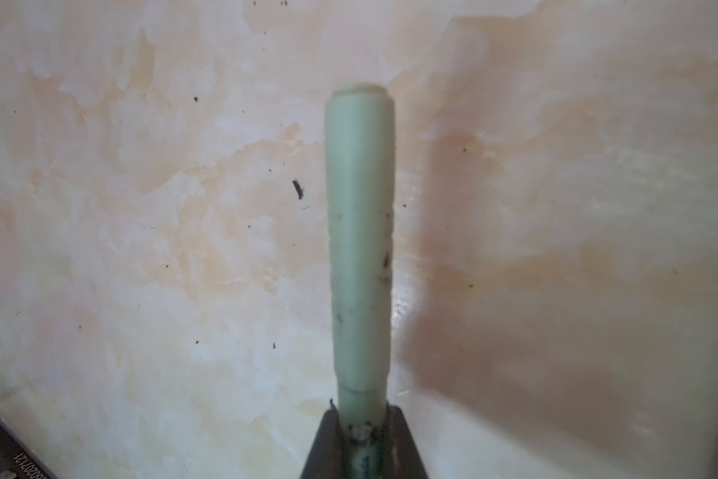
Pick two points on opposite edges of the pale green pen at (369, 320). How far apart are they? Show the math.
True size ≈ 1.1 cm
Opposite edges: (333, 320), (390, 320)
Size in the image = 390 - 333 = 57 px
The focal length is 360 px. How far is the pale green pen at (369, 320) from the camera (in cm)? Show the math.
Distance from the camera = focal length · true size / size in the image = 360 · 1.1 / 57 = 6.9 cm
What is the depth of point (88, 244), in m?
0.185
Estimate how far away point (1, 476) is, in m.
0.264
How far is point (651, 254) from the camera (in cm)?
8.0
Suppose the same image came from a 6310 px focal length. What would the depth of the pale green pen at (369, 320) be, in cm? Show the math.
Distance from the camera = focal length · true size / size in the image = 6310 · 1.1 / 57 = 121.8 cm
